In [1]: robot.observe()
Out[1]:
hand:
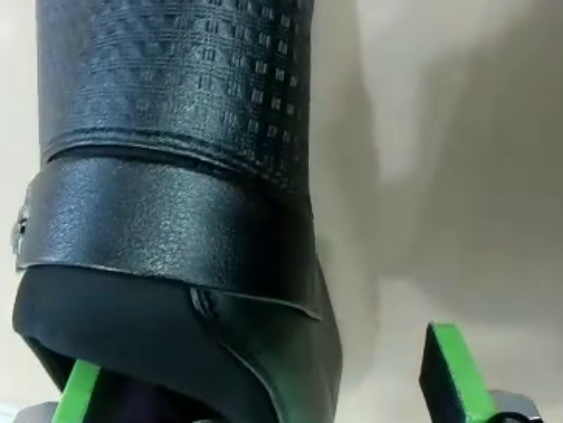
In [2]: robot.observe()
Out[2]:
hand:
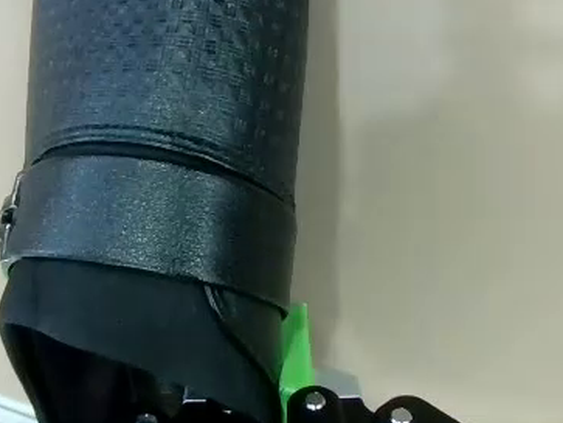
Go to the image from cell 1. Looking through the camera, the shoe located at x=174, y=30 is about 11.1 centimeters away.
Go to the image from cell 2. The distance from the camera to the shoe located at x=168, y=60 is 10.7 centimeters.
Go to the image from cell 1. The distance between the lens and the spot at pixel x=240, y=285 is 10.8 centimeters.
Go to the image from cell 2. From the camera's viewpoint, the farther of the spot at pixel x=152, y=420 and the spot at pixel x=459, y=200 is the spot at pixel x=459, y=200.
